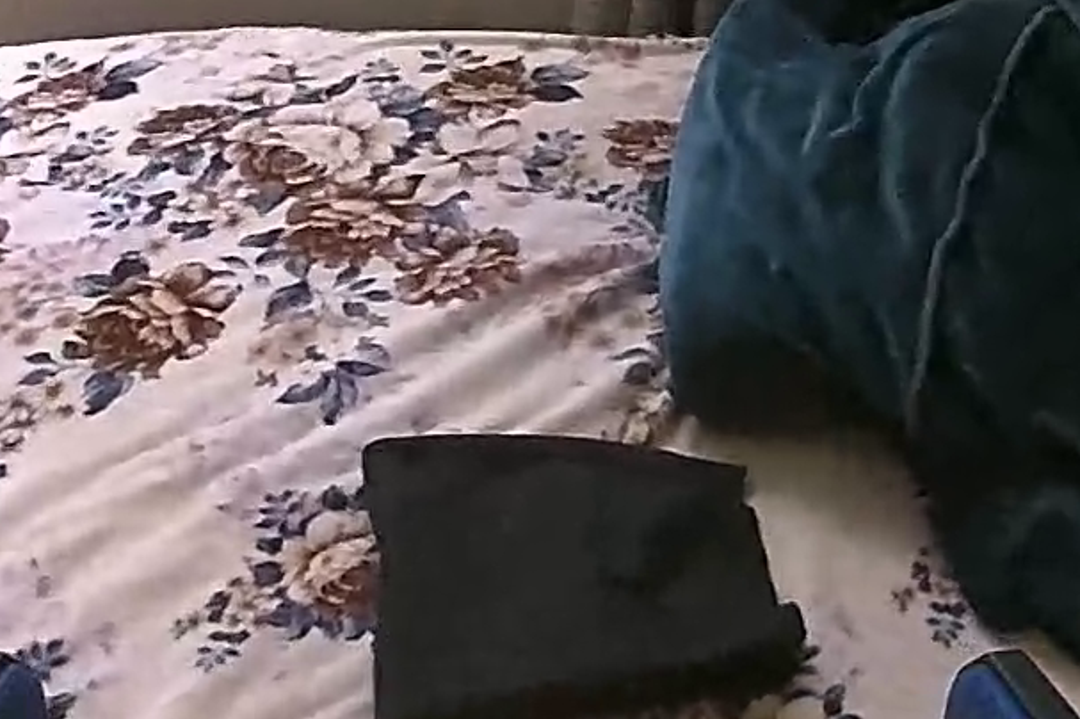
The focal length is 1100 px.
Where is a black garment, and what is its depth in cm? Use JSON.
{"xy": [556, 577], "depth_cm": 86.7}
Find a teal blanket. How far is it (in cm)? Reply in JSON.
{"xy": [1039, 184], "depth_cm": 95.4}
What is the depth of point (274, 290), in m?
1.186
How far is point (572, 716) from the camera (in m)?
0.804
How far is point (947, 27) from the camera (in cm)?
106.4
